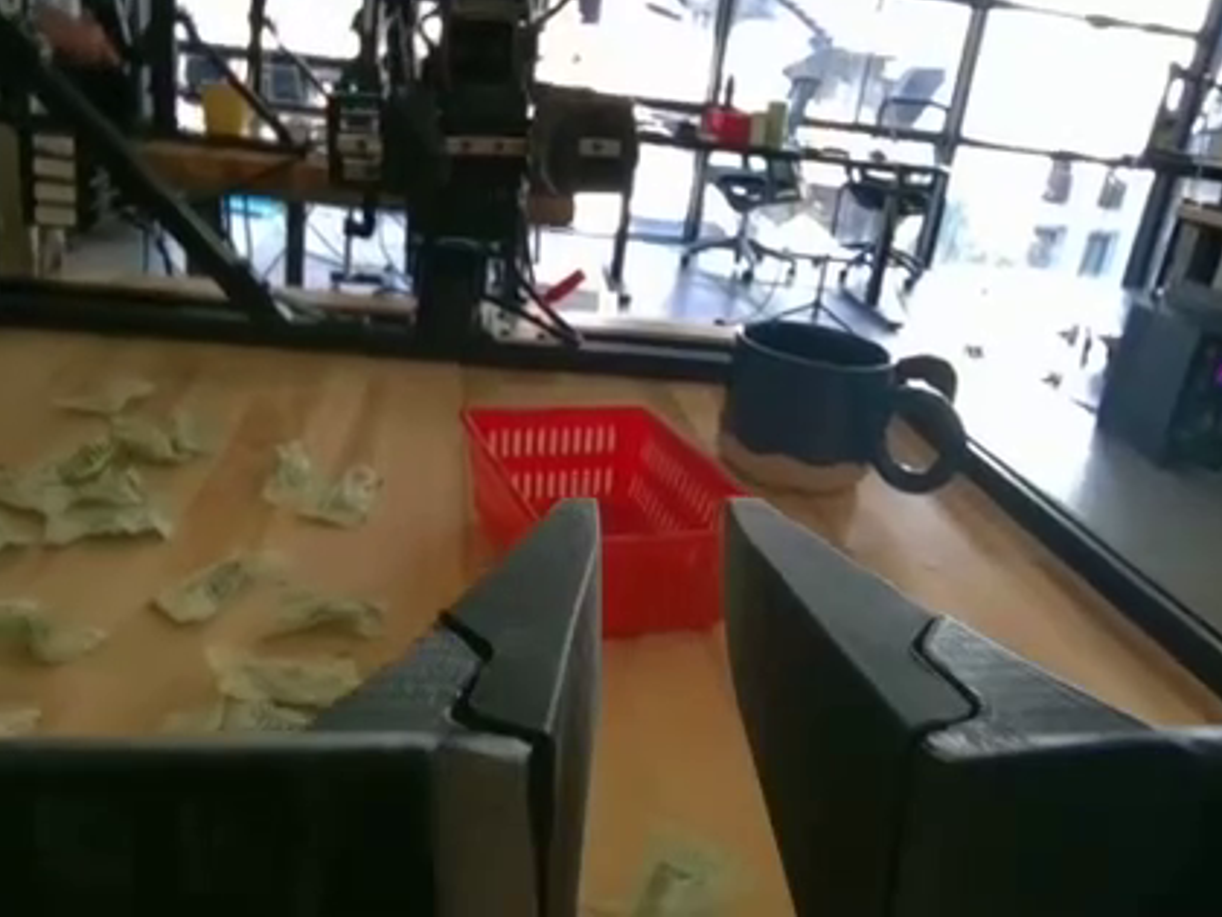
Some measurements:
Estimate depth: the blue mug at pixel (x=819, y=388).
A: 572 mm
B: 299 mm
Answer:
A
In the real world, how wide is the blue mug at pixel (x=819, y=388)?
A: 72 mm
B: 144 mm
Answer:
B
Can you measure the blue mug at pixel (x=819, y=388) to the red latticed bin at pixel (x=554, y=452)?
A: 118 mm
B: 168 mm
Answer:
B
